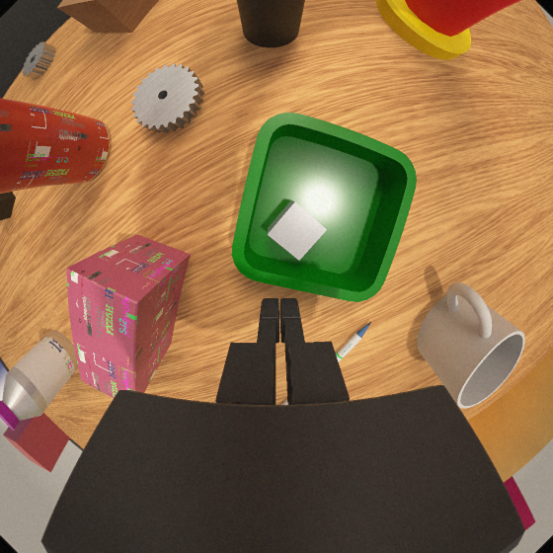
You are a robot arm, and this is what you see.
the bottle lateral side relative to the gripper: left
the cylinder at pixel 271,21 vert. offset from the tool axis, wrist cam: up 18.4 cm
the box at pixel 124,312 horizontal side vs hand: left
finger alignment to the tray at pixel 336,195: right 3.8 cm, then up 7.3 cm
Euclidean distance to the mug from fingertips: 14.7 cm
